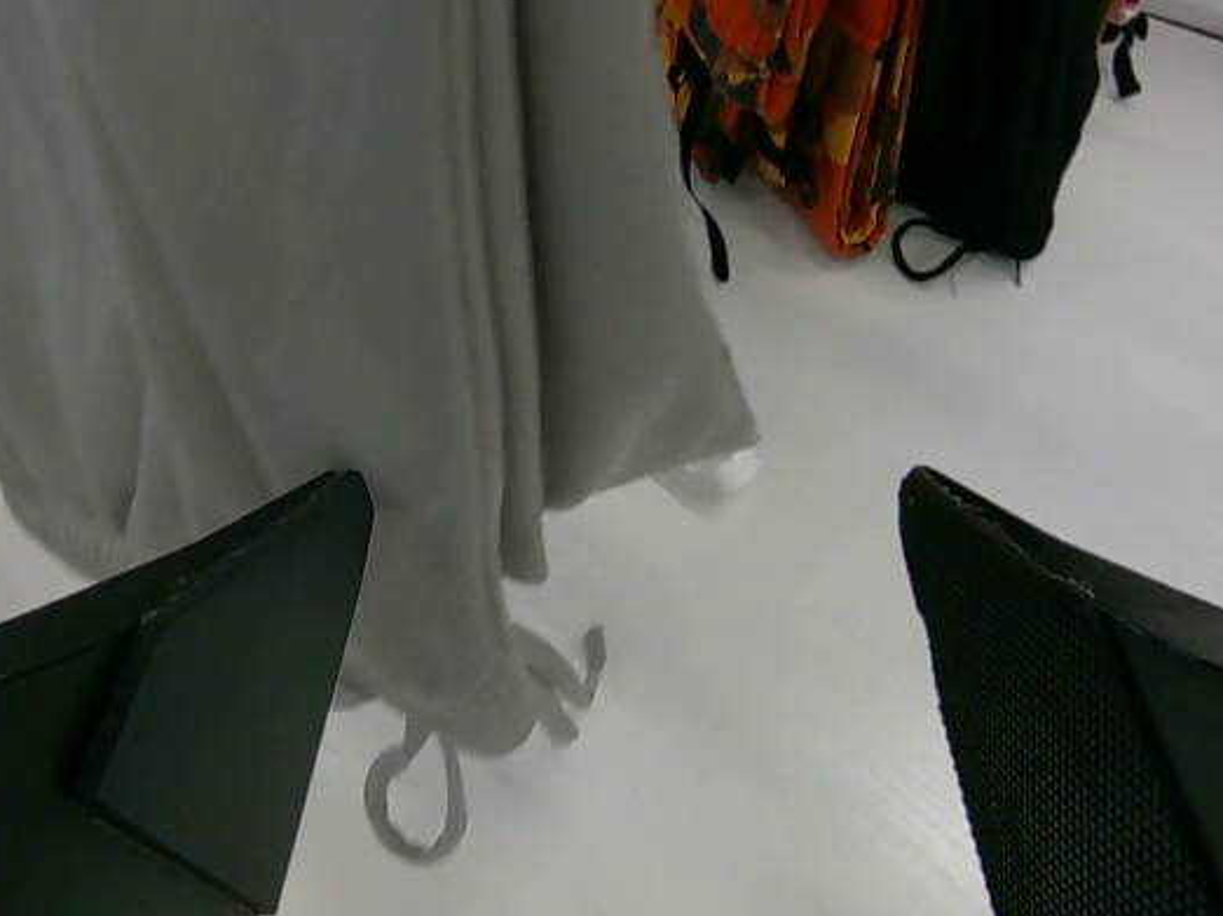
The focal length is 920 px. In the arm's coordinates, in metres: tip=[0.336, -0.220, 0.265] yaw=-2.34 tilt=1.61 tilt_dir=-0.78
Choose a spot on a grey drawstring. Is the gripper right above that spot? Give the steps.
Grey drawstring: at (551, 673)
Where the gripper would land: (677, 882)
Offset right in the picture: about -0.050 m
Offset up in the picture: about 0.079 m
Picture right, in the arm's axes = (cos(yaw), sin(yaw)) = (cos(-2.34), sin(-2.34)) = (-0.696, -0.718)
Picture up, in the arm's axes = (-sin(yaw), cos(yaw)) = (0.718, -0.696)
Move = offset right * picture right + offset up * picture up = -0.050 * (-0.696, -0.718) + 0.079 * (0.718, -0.696) = (0.092, -0.019) m
New position = tip + move = (0.336, -0.220) + (0.092, -0.019) = (0.428, -0.239) m
Length of the move = sqrt(0.092^2 + (-0.019)^2) = 0.094 m
Lined up (within 0.02 m)? 0.094 >= 0.02, so no
